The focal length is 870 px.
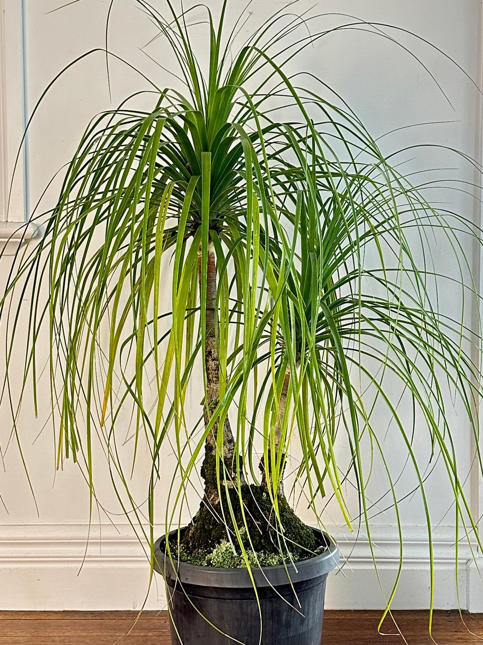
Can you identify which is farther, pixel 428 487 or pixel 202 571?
pixel 428 487

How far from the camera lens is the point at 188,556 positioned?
1506 millimetres

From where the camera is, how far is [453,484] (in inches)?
51.8

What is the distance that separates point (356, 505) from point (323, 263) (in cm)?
86

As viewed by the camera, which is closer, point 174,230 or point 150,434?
point 174,230

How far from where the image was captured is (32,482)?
2.04 m

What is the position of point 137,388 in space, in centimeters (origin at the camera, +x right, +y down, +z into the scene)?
(-15, 9, 126)

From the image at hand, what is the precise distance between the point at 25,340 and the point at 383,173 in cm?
99

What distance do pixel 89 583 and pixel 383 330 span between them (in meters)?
0.89

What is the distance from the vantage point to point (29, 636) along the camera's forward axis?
1895mm

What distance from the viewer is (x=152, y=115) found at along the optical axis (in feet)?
4.22

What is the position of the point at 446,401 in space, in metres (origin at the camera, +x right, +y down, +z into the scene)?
(0.47, 0.18, 2.00)

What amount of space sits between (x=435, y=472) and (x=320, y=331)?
65cm

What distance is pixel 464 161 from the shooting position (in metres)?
1.94

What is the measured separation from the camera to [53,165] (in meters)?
1.96

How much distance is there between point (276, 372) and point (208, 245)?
22 centimetres

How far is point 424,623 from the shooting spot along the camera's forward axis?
195 centimetres

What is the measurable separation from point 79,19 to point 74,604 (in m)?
1.32

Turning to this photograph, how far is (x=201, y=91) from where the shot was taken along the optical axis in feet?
4.59

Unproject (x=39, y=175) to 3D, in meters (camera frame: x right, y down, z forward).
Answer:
(-0.46, -0.33, 1.97)

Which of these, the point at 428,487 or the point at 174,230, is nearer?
the point at 174,230
